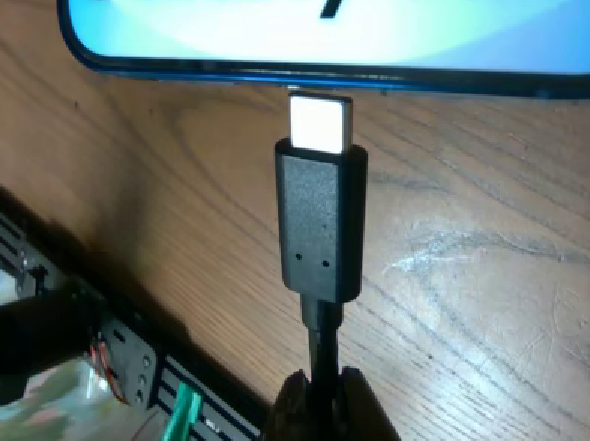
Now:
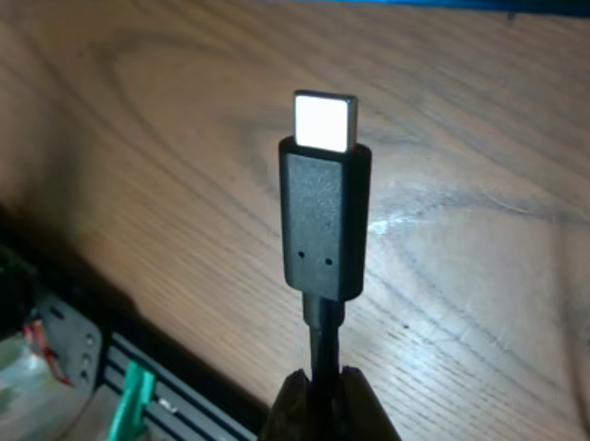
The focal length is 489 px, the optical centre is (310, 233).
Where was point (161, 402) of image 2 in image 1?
[206, 422]
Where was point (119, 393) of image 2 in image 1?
[169, 413]
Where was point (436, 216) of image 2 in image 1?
[455, 254]
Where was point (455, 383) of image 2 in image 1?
[477, 412]
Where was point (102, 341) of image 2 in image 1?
[157, 362]
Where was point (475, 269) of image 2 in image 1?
[492, 303]
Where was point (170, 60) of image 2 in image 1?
[226, 116]
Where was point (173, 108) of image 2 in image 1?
[227, 157]
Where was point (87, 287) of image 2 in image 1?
[146, 314]
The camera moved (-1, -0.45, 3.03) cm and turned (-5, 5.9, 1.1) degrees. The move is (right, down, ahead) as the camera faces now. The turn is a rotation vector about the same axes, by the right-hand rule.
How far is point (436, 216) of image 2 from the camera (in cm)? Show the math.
Same point in image 1: (455, 254)
Lens distortion: small
Corrected for the turn = (455, 254) rotated by (5, -5.9, -1.1) degrees = (402, 209)
Shift in x = 402 - 436 = -34 px
Pixels from centre = 402 - 310 = 92 px
Depth = (focal length · move right - pixels from centre · move ahead) / shift = (489 · (-1) - 92 · 3.03) / (-34) = (-489 - 278.76) / (-34) = -767.76 / (-34) = 22.6 cm
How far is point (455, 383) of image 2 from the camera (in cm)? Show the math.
Same point in image 1: (477, 412)
Lens distortion: small
Corrected for the turn = (477, 412) rotated by (5, -5.9, -1.1) degrees = (422, 358)
Shift in x = 422 - 455 = -33 px
Pixels from centre = 422 - 310 = 112 px
Depth = (focal length · move right - pixels from centre · move ahead) / shift = (489 · (-1) - 112 · 3.03) / (-33) = (-489 - 339.36) / (-33) = -828.36 / (-33) = 25.1 cm
